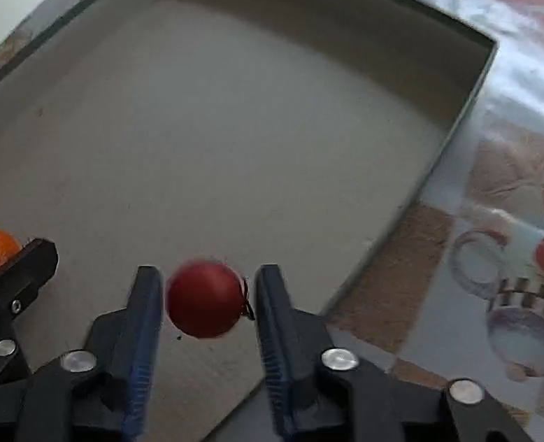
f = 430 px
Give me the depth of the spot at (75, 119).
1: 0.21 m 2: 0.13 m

1

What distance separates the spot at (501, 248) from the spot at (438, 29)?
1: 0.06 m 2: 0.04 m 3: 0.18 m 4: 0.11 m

4

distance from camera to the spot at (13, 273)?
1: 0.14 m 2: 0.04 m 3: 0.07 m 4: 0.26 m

1

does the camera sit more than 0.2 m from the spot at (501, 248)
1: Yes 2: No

2

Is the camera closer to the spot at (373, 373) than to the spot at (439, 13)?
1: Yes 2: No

1

